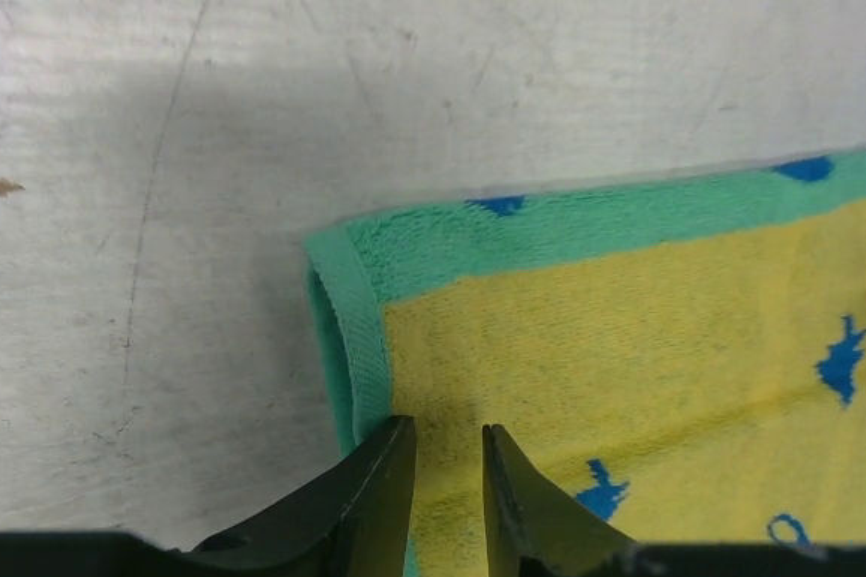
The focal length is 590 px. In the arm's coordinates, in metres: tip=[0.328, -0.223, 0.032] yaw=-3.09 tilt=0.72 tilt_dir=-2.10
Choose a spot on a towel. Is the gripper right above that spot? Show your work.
Towel: at (706, 351)
Spot straight below the gripper: (431, 420)
Gap right in the picture ≈ 0.098 m
Gap up in the picture ≈ 0.009 m
Picture right, in the arm's axes = (cos(yaw), sin(yaw)) = (cos(-3.09), sin(-3.09)) = (-0.999, -0.052)
Picture up, in the arm's axes = (-sin(yaw), cos(yaw)) = (0.052, -0.999)
Move = gap right × picture right + gap up × picture up = 0.098 × (-0.999, -0.052) + 0.009 × (0.052, -0.999) = (-0.097, -0.014) m
Target = tip + move = (0.328, -0.223) + (-0.097, -0.014) = (0.231, -0.237) m
Length of the move = √((-0.097)² + (-0.014)²) = 0.098 m
Lined up (within 0.02 m)? 0.098 ≥ 0.02, so no
